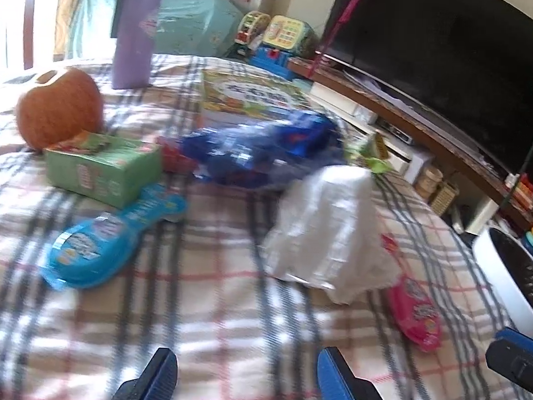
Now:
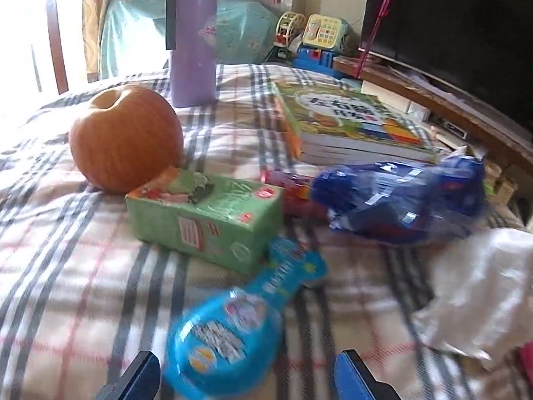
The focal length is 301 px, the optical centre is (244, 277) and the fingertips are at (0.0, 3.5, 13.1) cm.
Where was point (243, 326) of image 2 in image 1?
[102, 236]
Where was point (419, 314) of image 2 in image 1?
[262, 245]
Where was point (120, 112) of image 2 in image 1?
[53, 87]
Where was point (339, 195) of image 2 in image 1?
[201, 148]
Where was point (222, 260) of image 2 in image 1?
[105, 198]
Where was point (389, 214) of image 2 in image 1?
[234, 160]
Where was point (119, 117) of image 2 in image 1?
[51, 91]
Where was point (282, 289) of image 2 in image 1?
[144, 218]
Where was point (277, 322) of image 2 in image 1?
[131, 239]
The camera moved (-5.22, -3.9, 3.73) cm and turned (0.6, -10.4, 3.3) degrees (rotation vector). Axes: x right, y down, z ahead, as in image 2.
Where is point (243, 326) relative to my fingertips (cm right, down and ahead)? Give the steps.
Same point in image 1: (102, 236)
Lens distortion: too large to triangulate
Depth by eye ≈ 13.2 cm
Right of the camera = (x - centre x) × depth / focal length = (243 - 244) × 13.2 / 301 = 0.0 cm
Down from the camera = (y - centre y) × depth / focal length = (326 - 277) × 13.2 / 301 = 2.1 cm
Offset = (right, down, depth) - fingertips = (0.0, 2.1, 13.2) - (0.0, 3.5, 13.1) = (0.0, -1.4, 0.1) cm
Between the fingers? maybe
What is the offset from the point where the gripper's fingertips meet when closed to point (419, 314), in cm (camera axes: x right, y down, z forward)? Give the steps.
Same point in image 1: (262, 245)
Lens distortion: too large to triangulate
Depth by eye ≈ 15.0 cm
Right of the camera ≈ 10.0 cm
Down from the camera ≈ 2.1 cm
Offset = (right, down, depth) - fingertips = (10.0, 2.1, 15.0) - (0.0, 3.5, 13.1) = (10.0, -1.4, 1.9) cm
Between the fingers? no
